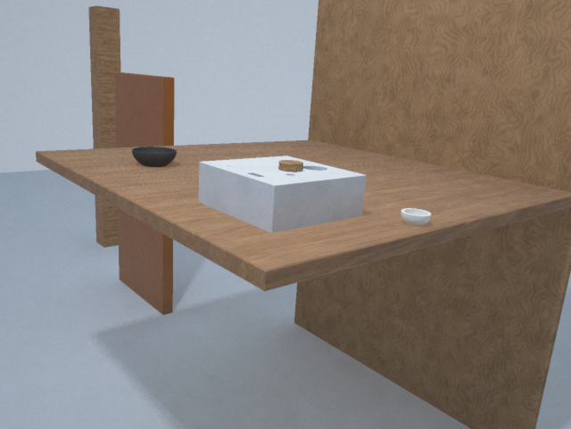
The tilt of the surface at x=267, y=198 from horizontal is 90 degrees.
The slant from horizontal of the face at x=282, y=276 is 90 degrees.
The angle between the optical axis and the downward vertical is 75 degrees.
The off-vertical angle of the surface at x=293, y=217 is 0 degrees.
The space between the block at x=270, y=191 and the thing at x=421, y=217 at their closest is 69 mm.
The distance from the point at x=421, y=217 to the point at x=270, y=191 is 277 mm.
